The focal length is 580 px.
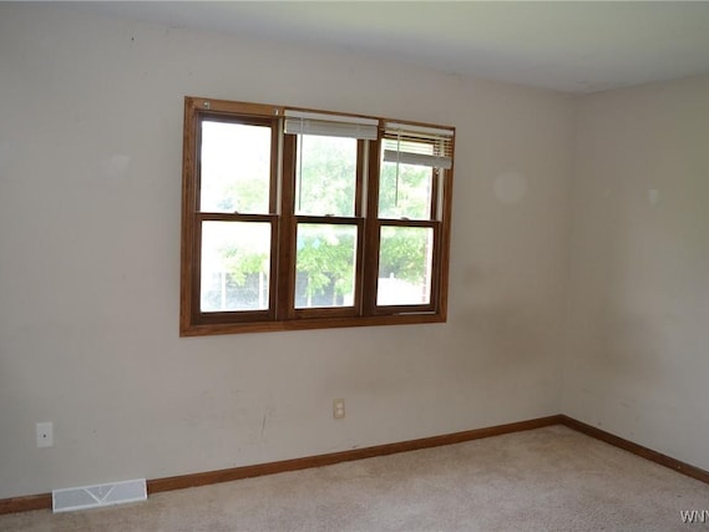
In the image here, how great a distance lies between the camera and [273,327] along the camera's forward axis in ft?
10.7

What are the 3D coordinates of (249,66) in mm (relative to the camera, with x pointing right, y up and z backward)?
(-561, 1068, -3090)

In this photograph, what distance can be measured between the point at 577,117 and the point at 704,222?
3.98 ft

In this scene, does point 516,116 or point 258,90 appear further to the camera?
point 516,116

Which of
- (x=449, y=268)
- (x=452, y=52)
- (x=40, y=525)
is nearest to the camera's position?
(x=40, y=525)

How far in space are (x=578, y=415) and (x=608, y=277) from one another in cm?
105

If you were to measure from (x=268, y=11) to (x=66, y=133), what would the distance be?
1.12 m

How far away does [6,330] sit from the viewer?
2736 mm

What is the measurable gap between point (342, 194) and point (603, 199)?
1925 mm

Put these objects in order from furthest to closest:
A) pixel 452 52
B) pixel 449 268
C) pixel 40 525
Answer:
pixel 449 268, pixel 452 52, pixel 40 525

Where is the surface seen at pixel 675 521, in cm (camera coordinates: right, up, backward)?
(164, -130, -294)

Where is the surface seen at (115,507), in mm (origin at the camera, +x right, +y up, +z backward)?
(-1189, -1202, -2869)

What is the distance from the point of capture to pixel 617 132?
3.92 m

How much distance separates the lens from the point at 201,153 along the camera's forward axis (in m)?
3.06

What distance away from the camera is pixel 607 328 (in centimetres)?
403

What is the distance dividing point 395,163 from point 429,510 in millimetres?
1972

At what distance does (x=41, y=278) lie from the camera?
2772mm

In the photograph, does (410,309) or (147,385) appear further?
(410,309)

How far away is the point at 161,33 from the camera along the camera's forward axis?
9.46 ft

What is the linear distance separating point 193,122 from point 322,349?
4.78 feet

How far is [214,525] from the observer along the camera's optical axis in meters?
2.74

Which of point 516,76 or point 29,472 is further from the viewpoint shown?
point 516,76

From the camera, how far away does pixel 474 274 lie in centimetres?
388
